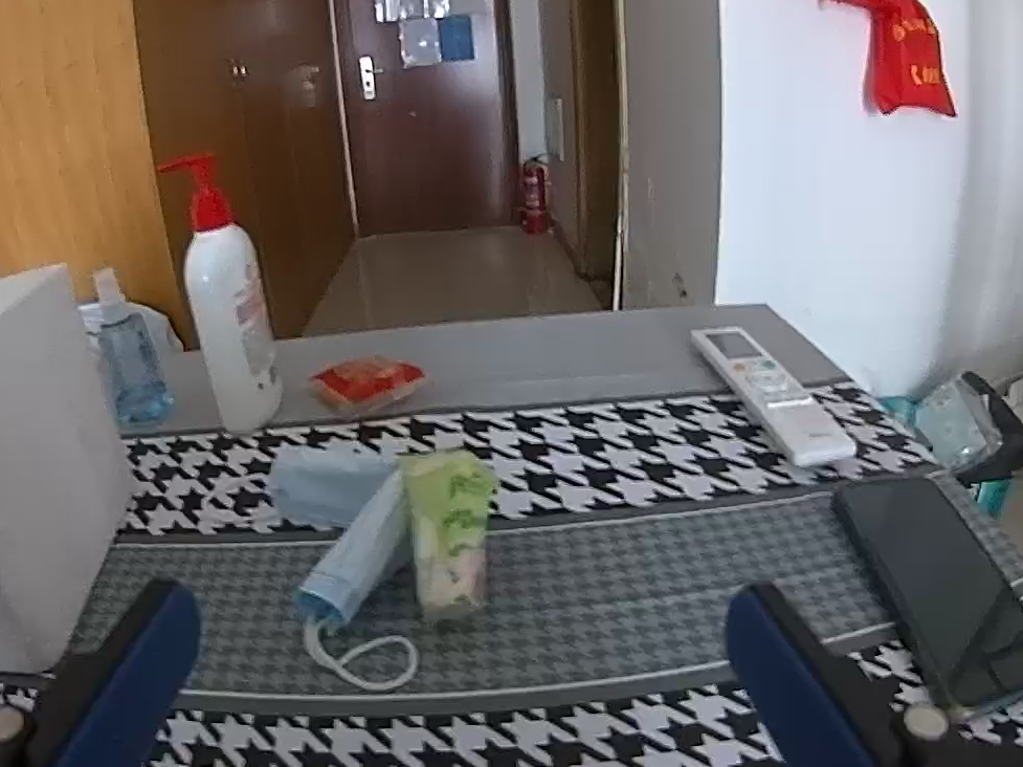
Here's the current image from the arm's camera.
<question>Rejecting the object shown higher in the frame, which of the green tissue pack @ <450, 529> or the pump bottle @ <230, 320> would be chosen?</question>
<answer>the green tissue pack</answer>
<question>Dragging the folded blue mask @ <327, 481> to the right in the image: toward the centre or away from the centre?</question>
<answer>toward the centre</answer>
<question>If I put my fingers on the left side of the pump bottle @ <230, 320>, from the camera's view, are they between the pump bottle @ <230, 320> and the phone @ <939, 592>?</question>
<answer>no</answer>
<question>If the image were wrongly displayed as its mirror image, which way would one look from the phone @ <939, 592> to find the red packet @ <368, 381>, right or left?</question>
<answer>right</answer>
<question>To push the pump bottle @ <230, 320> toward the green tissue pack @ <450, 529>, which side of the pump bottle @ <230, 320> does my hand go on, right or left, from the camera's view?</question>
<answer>left</answer>
